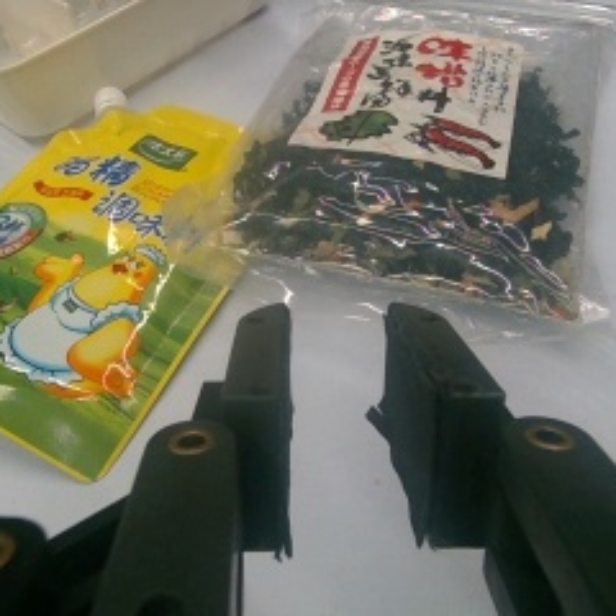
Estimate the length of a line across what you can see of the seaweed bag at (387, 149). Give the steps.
Real span ~ 16.1 cm
Edges: (246, 140), (587, 163)
Span in pixels = sqrt((587 - 246)**2 + (163 - 140)**2) = 342 px
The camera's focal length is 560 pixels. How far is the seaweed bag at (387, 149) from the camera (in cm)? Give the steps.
Distance from the camera = focal length * real span / span in pixels = 560 * 16.1 / 342 = 26.4 cm
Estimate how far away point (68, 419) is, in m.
0.212
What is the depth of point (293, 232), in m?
0.242
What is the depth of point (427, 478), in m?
0.077
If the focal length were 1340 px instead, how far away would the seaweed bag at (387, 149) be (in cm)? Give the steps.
Distance from the camera = focal length * real span / span in pixels = 1340 * 16.1 / 342 = 63.1 cm
